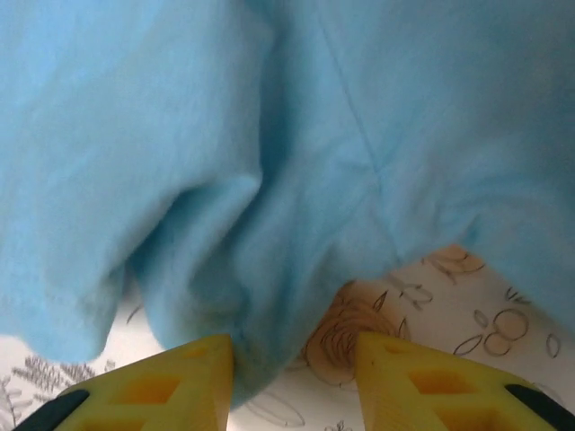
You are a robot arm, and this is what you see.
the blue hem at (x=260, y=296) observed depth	9.4 centimeters
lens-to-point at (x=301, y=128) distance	8.6 centimeters
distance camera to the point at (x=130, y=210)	8.2 centimeters
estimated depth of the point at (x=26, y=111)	9.3 centimeters
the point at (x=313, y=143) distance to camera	8.7 centimeters
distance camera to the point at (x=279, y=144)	8.8 centimeters
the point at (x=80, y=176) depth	8.5 centimeters
